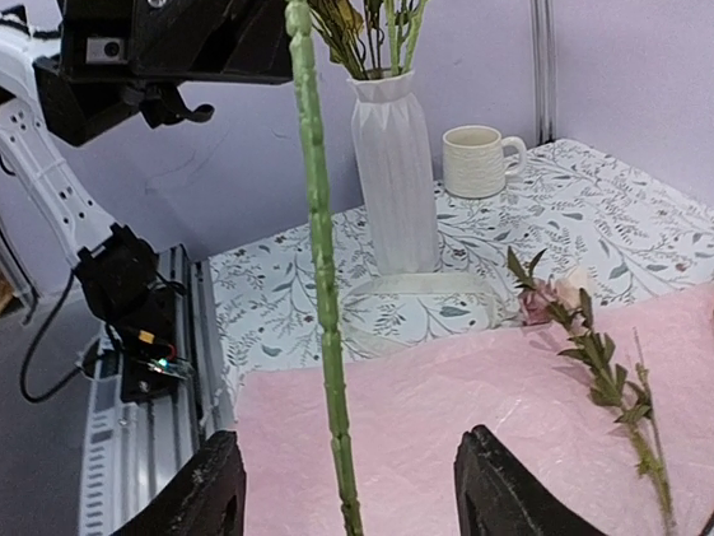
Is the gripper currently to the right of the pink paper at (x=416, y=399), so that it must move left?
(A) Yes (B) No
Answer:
B
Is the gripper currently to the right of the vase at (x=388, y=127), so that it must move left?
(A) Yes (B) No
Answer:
B
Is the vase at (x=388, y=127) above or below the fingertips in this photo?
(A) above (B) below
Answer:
A
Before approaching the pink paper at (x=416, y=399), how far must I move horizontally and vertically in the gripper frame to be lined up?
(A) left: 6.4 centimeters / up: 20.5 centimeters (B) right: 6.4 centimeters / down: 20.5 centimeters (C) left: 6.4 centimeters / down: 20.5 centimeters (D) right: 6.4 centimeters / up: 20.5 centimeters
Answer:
B
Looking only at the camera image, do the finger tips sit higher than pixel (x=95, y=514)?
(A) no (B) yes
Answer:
B
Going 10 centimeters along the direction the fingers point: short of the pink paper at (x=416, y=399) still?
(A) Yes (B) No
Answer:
A
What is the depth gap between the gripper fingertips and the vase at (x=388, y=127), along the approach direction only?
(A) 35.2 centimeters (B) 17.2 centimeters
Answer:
A
